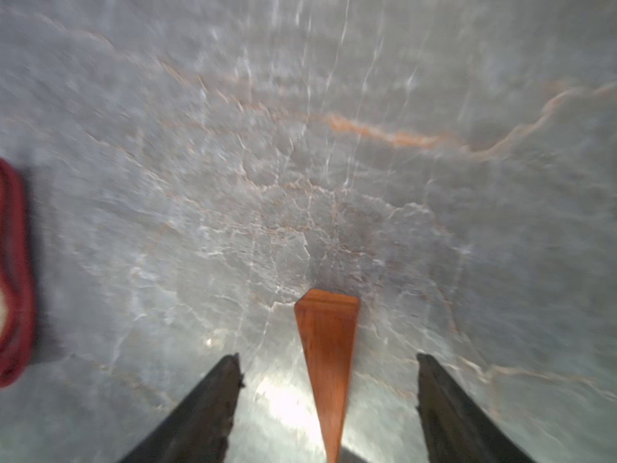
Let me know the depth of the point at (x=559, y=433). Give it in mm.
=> About 108 mm.
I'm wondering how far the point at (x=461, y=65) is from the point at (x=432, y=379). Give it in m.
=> I'd say 0.126 m.
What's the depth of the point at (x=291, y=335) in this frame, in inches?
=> 5.4 in from the camera.
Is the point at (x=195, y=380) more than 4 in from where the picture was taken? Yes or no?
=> Yes
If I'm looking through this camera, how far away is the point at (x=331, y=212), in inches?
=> That's 5.2 in.
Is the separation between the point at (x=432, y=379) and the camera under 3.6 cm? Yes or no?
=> No
